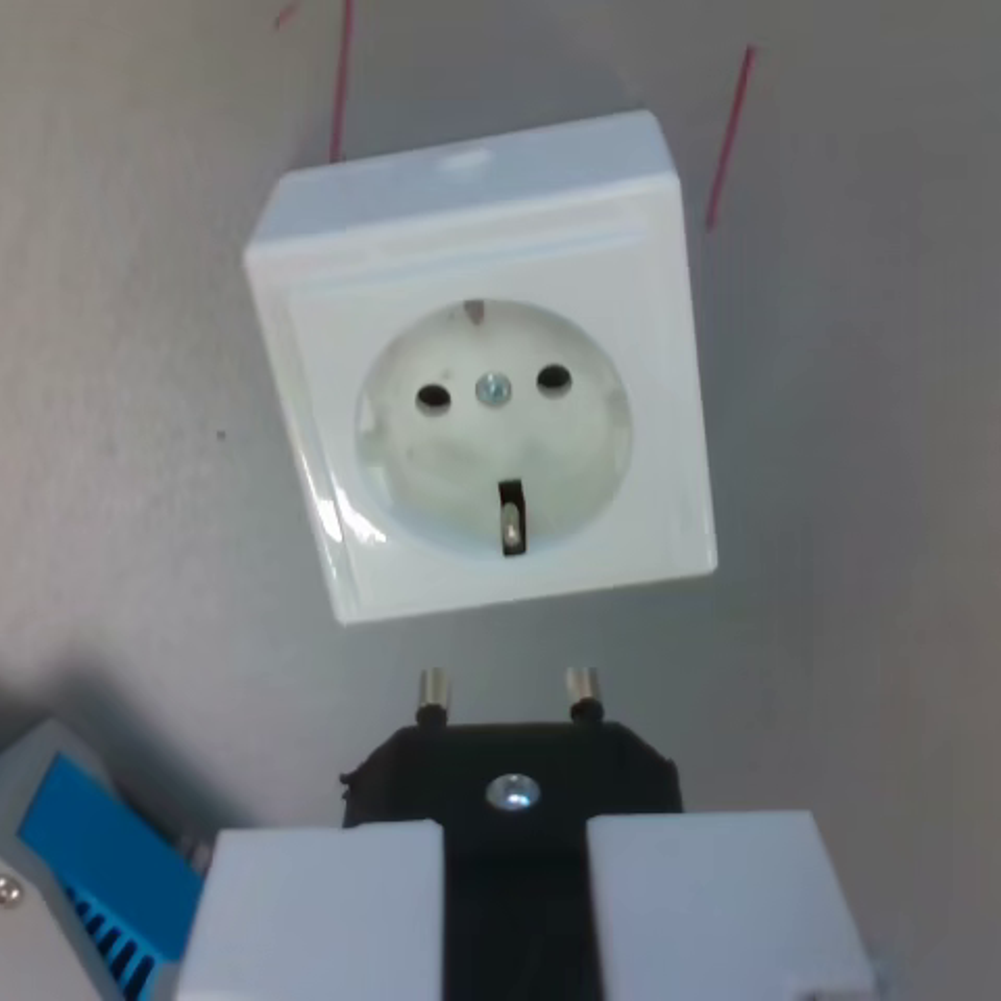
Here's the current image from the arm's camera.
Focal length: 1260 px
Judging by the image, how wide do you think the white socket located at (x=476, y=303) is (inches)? 2.3
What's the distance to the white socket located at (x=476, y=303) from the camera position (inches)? 6.9
